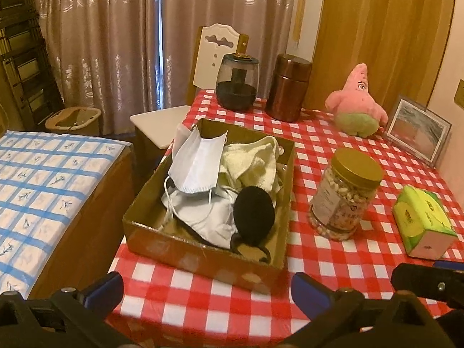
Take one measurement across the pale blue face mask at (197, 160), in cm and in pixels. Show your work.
Physical size ≈ 7.7 cm
Endpoints: (173, 155), (219, 166)
Size in pixels = sqrt((219 - 173)^2 + (166 - 155)^2) = 47 px
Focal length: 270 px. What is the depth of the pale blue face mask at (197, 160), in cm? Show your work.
Depth = focal length * physical size / size in pixels = 270 * 7.7 / 47 = 44.2 cm
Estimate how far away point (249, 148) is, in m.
0.488
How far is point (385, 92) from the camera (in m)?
0.732
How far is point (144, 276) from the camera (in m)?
0.349
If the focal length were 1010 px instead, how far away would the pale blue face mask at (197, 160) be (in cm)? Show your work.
Depth = focal length * physical size / size in pixels = 1010 * 7.7 / 47 = 165.5 cm
